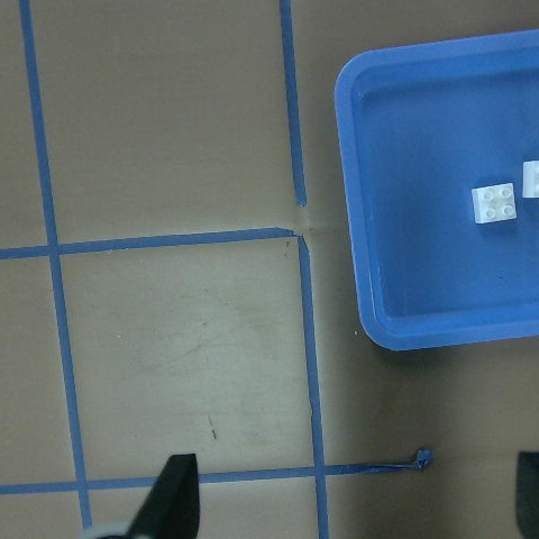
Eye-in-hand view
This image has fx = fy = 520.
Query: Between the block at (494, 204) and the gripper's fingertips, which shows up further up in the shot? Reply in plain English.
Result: In the shot, the block at (494, 204) appears further up.
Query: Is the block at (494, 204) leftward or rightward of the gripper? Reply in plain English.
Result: To line up with the block at (494, 204), the gripper must shift right.
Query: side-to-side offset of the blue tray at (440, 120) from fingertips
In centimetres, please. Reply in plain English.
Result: The left/right gap between the gripper fingers and the blue tray at (440, 120) measures 9.7 centimetres to the right.
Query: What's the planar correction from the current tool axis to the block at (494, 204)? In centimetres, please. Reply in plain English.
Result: The sideways and vertical offset from the gripper's axis to the block at (494, 204) is 14.3 centimetres to the right and 8.2 centimetres up.
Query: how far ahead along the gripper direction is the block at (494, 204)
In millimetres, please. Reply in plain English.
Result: Along the gripper's pointing direction, the block at (494, 204) lies ahead of the fingertips by 322 millimetres.
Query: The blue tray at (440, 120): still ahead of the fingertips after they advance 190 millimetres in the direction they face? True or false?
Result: true
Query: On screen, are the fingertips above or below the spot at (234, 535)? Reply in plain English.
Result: The fingertips appear above the spot at (234, 535) in the photo.
